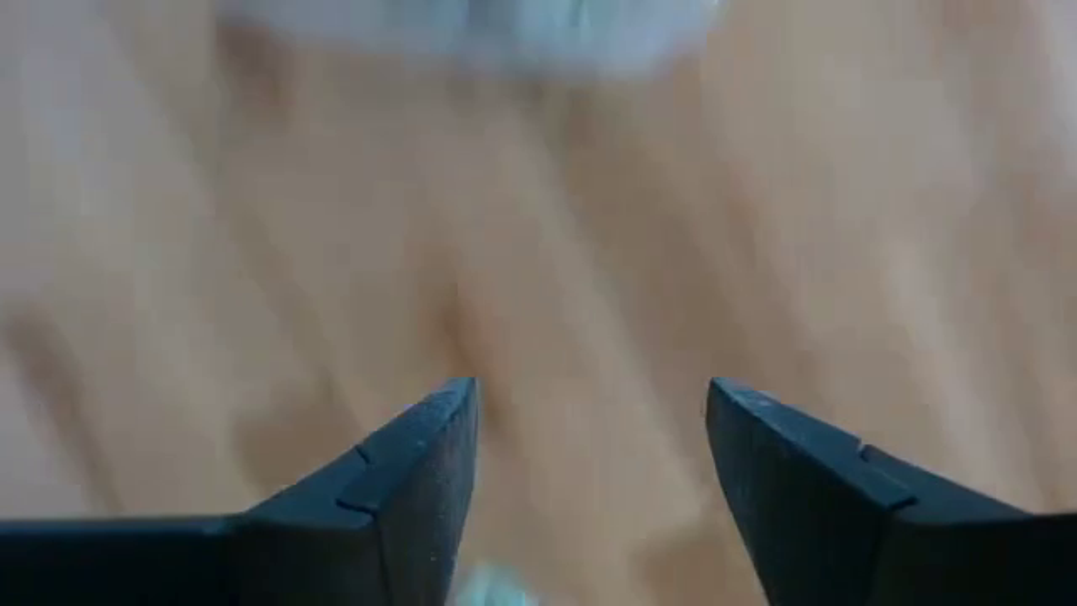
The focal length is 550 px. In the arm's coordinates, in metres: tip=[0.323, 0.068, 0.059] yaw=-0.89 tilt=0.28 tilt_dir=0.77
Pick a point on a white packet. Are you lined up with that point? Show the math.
White packet: pixel (615, 36)
Spot straight below the gripper: (586, 343)
Error right in the picture ≈ 0.009 m
Error up in the picture ≈ 0.095 m
Picture right, in the arm's axes = (cos(yaw), sin(yaw)) = (cos(-0.89), sin(-0.89)) = (0.629, -0.777)
Picture up, in the arm's axes = (-sin(yaw), cos(yaw)) = (0.777, 0.629)
Move = error right · picture right + error up · picture up = 0.009 · (0.629, -0.777) + 0.095 · (0.777, 0.629) = (0.079, 0.053) m
New position = tip + move = (0.323, 0.068) + (0.079, 0.053) = (0.402, 0.121) m
Length of the move = √(0.079² + 0.053²) = 0.095 m
Lined up (within 0.02 m)? 0.095 ≥ 0.02, so no
